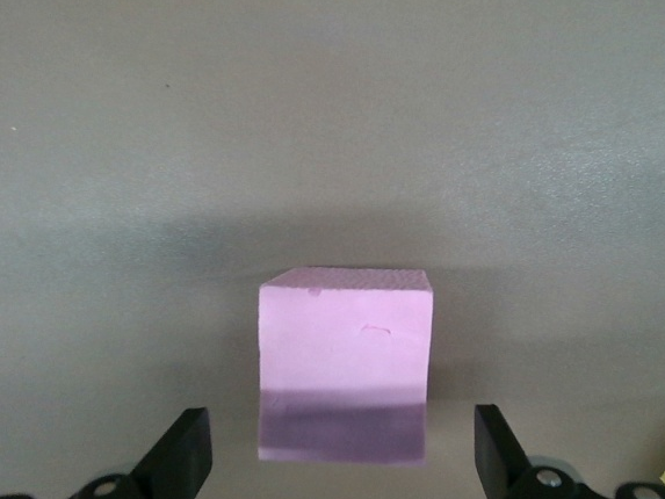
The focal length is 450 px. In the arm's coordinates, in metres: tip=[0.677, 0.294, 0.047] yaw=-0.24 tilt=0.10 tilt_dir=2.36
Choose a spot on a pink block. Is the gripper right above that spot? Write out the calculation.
Pink block: pixel (345, 351)
Going straight down, the gripper lands at: (344, 411)
Offset right in the image ≈ 0.001 m
Offset up in the image ≈ 0.025 m
Image right, in the arm's axes = (cos(yaw), sin(yaw)) = (cos(-0.24), sin(-0.24)) = (0.971, -0.238)
Image up, in the arm's axes = (-sin(yaw), cos(yaw)) = (0.238, 0.971)
Move = offset right · image right + offset up · image up = 0.001 · (0.971, -0.238) + 0.025 · (0.238, 0.971) = (0.007, 0.024) m
Goal = tip + move = (0.677, 0.294) + (0.007, 0.024) = (0.684, 0.318) m
Length of the move = √(0.007² + 0.024²) = 0.025 m
Lined up (within 0.02 m)? 0.025 ≥ 0.02, so no
